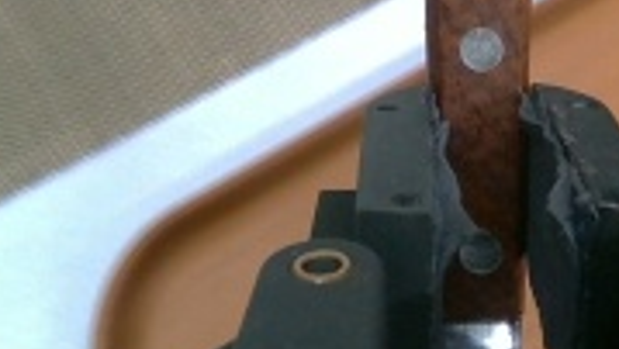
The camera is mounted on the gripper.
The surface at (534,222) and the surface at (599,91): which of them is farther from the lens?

surface at (599,91)

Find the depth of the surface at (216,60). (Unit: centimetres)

20.3

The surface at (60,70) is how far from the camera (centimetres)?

20.0

